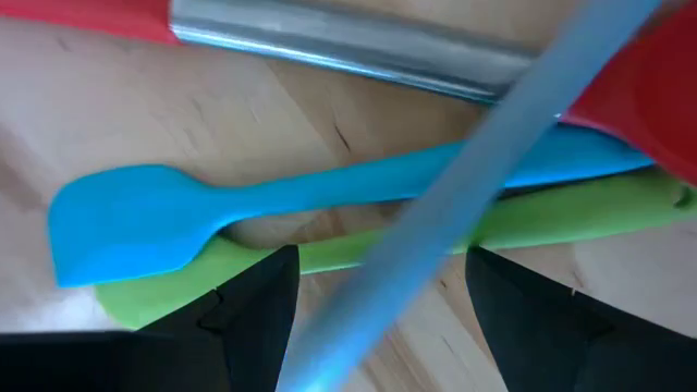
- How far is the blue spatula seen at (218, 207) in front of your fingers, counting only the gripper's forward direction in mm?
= 10
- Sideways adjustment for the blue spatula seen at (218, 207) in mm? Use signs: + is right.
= -53
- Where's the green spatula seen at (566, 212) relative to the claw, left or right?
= right
